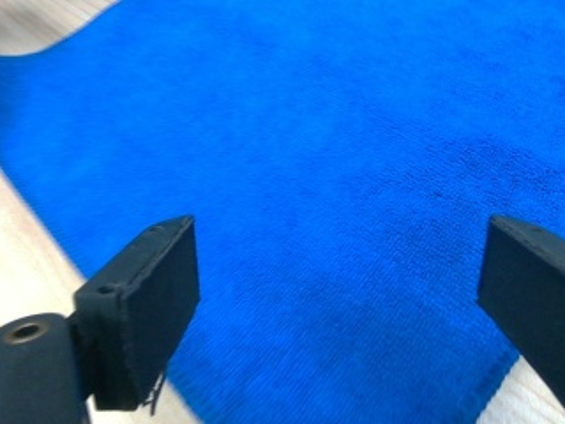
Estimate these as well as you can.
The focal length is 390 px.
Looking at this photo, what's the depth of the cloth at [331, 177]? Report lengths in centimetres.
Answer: approximately 16.6 centimetres
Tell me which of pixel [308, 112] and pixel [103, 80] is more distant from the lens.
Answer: pixel [103, 80]
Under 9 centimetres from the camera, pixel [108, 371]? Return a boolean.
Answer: true
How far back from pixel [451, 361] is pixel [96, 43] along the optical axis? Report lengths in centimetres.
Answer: approximately 12.6 centimetres
